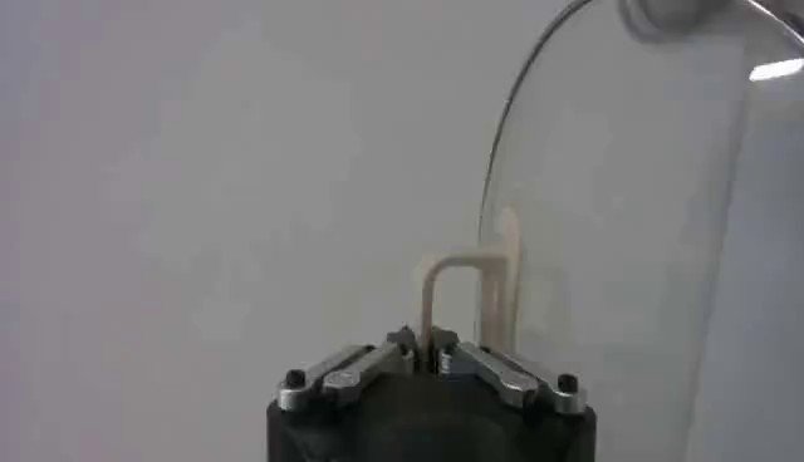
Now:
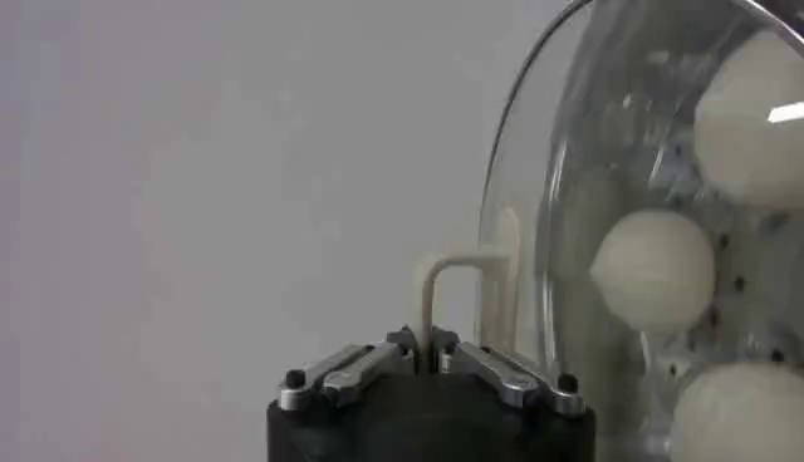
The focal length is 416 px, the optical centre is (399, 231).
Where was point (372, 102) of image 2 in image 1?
out of view
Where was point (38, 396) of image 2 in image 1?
[141, 173]
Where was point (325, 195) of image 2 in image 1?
out of view
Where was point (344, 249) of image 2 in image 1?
[413, 23]
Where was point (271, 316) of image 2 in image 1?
[344, 94]
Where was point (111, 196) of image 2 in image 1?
out of view
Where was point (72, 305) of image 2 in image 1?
[166, 86]
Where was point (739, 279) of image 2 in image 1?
out of view
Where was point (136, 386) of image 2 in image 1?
[222, 164]
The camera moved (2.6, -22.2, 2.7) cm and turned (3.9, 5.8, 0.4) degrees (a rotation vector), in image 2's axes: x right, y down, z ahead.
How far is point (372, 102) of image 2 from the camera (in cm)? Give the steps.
Match in image 1: out of view, so can't triangulate
Depth: about 43.3 cm
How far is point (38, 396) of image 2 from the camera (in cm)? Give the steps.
Match in image 1: (141, 173)
Lens distortion: small
Without the rotation = (141, 173) rotated by (-3.9, -5.8, -0.4) degrees = (80, 201)
Shift in y = 201 - 396 = -195 px
Pixels from centre = 201 - 231 = -30 px
Depth = (focal length * move down - pixels from centre * move ahead) / shift = (416 * (-22.2) - (-30) * 2.7) / (-195) = (-9235.2 - (-81)) / (-195) = -9154.2 / (-195) = 46.9 cm
